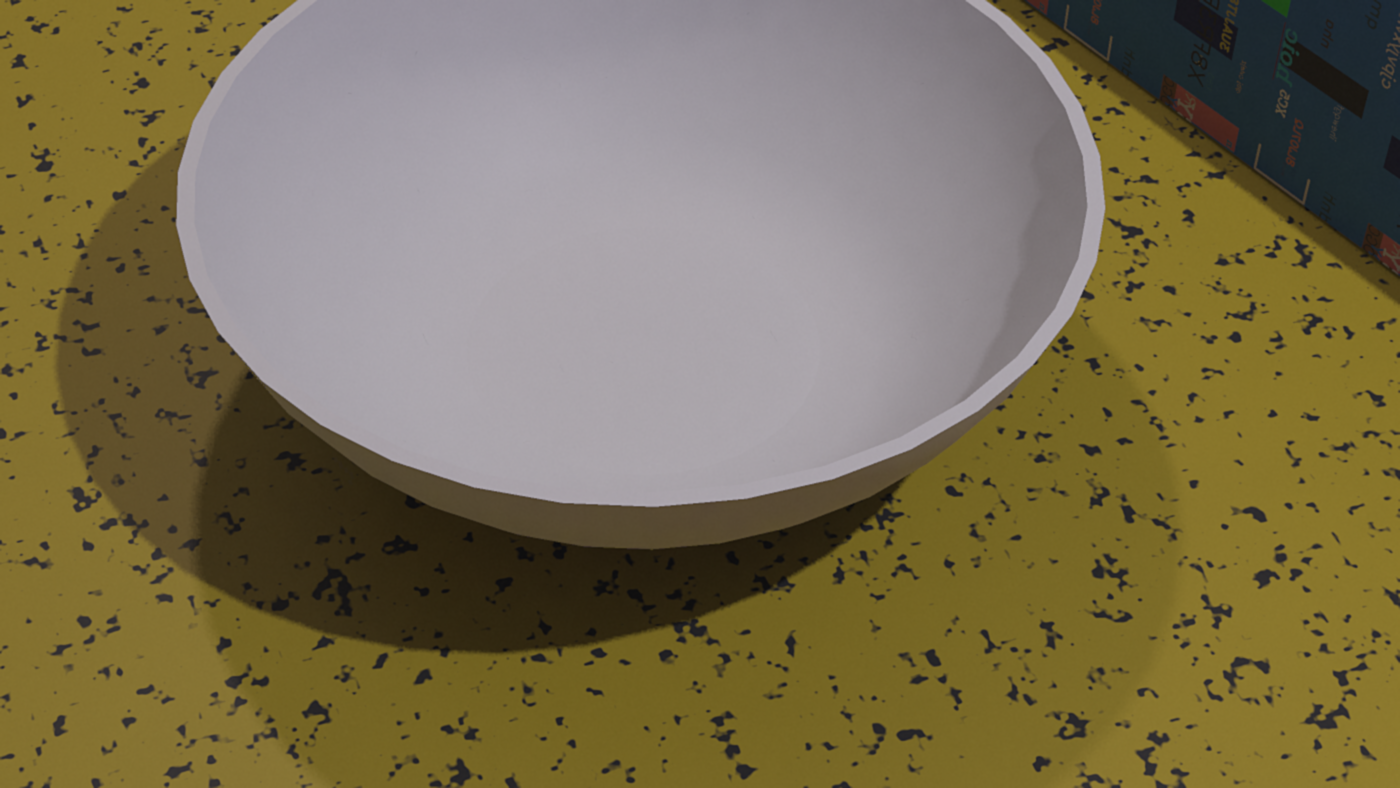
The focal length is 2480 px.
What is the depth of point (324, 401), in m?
0.429
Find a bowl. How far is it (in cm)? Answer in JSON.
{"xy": [640, 247], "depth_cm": 48.7}
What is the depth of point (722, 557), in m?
0.436
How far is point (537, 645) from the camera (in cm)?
42.2
